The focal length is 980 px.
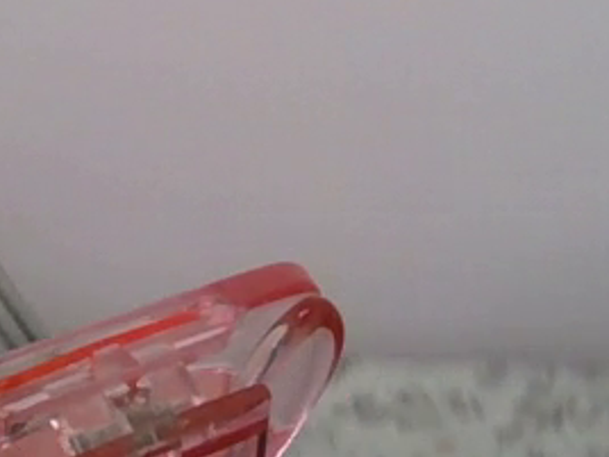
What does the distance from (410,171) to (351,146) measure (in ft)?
0.120

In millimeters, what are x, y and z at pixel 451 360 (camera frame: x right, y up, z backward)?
(89, -83, -641)

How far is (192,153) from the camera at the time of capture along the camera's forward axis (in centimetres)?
64.0

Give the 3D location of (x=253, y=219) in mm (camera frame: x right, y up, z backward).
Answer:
(-37, 6, -655)

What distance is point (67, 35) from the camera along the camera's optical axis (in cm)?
62.6

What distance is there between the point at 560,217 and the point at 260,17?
19.4 centimetres

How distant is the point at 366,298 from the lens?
65.2cm

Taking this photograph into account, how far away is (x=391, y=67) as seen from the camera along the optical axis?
530 millimetres

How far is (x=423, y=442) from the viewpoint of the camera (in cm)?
59.1

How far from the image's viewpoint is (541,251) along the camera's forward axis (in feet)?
1.845

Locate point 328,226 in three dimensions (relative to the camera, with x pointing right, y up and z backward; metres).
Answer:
(0.012, 0.002, -0.626)

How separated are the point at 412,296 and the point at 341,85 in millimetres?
153

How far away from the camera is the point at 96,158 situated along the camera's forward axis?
69.2 cm

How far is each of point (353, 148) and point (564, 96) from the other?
127mm

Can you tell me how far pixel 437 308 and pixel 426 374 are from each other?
0.044m

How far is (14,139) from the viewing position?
722mm

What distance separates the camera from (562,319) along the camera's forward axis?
1.925 feet
